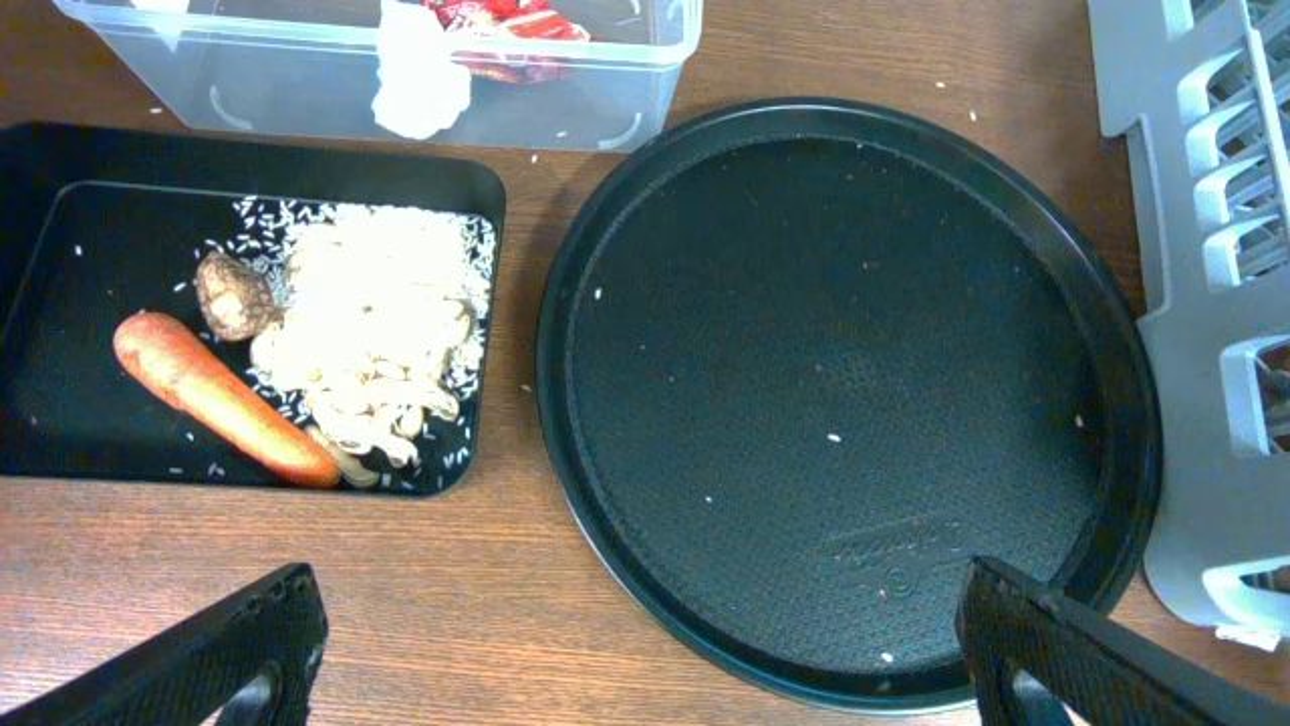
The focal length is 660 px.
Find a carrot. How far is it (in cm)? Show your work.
Position in the image: (164, 353)
Edge pixels: (125, 322), (313, 487)
Size in the image = sqrt((313 - 125)^2 + (487 - 322)^2) = 250 px
Physical size ≈ 12.0 cm
Distance = focal length * physical size / size in the image = 660 * 12.0 / 250 = 31.7 cm
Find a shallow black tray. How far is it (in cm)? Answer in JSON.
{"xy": [849, 394], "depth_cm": 38.2}
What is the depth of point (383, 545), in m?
0.33
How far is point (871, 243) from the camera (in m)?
0.42
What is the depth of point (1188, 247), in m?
0.39
